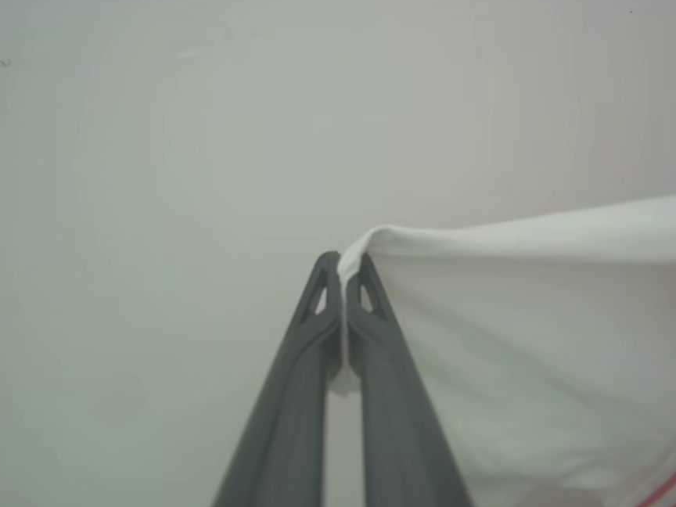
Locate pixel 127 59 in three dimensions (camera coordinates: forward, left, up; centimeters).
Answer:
(31.5, 17.3, 16.0)

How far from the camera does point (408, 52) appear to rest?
0.318 meters

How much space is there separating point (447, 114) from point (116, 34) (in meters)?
0.287

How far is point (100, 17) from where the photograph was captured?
30.9 cm

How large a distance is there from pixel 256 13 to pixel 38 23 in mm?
179

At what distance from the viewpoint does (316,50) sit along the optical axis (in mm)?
311

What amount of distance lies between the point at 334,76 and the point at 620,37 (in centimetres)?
24.4

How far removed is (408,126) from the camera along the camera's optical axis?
344 millimetres

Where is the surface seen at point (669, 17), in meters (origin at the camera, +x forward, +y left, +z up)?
(0.284, -0.275, 0.196)

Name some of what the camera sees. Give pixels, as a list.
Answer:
- garment [566,340]
- plain pale wall [175,120]

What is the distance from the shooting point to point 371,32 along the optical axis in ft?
1.023

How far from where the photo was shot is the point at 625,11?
28.8cm

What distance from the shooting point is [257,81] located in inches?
12.59

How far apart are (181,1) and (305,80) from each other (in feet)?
0.388

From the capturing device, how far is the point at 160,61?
31.7cm
